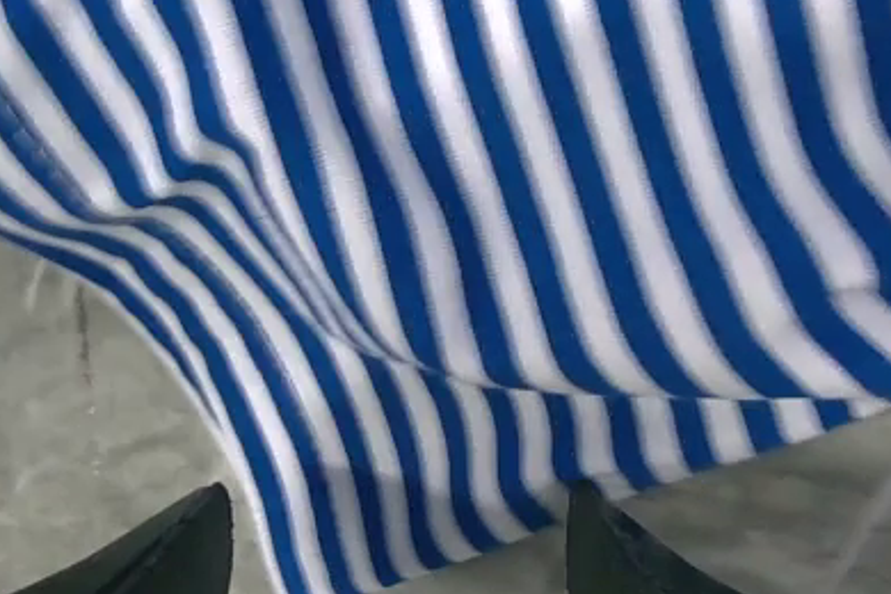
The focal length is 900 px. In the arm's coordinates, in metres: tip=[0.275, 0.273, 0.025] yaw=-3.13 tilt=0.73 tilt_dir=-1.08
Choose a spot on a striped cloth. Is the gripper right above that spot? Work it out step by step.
Striped cloth: at (503, 179)
Going straight down, the gripper lands at: (418, 496)
Error right in the picture ≈ 0.020 m
Error up in the picture ≈ 0.054 m
Picture right, in the arm's axes = (cos(yaw), sin(yaw)) = (cos(-3.13), sin(-3.13)) = (-1.000, -0.012)
Picture up, in the arm's axes = (-sin(yaw), cos(yaw)) = (0.012, -1.000)
Move = error right × picture right + error up × picture up = 0.020 × (-1.000, -0.012) + 0.054 × (0.012, -1.000) = (-0.019, -0.054) m
Target = tip + move = (0.275, 0.273) + (-0.019, -0.054) = (0.256, 0.219) m
Distance to move = √((-0.019)² + (-0.054)²) = 0.057 m
Lined up (within 0.02 m)? 0.057 ≥ 0.02, so no
